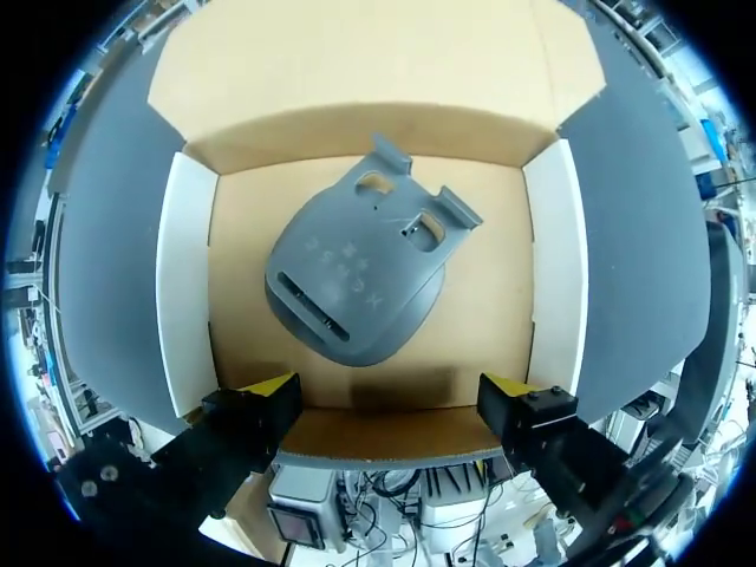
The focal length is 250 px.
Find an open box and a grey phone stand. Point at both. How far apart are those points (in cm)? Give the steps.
Open box: at (190, 297), depth ≈ 10.7 cm
Grey phone stand: at (356, 285), depth ≈ 10.4 cm
Offset in the image plane ≈ 9.8 cm
Depth offset = 10.7 - 10.4 = 0.3 cm
Distance = √(offset in the image plane² + depth offset²) = √(9.8² + 0.3²) = 9.8 cm
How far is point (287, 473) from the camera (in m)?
0.72
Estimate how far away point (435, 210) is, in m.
0.10
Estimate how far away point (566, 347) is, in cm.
9.8
